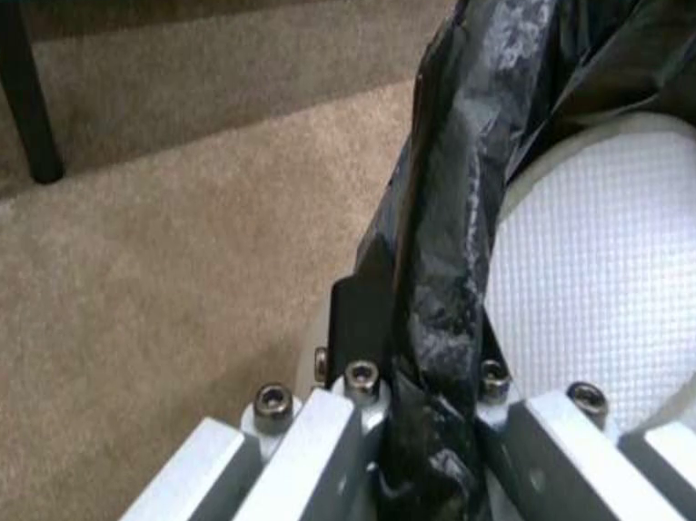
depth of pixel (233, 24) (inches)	22.5
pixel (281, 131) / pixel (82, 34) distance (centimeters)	22.4
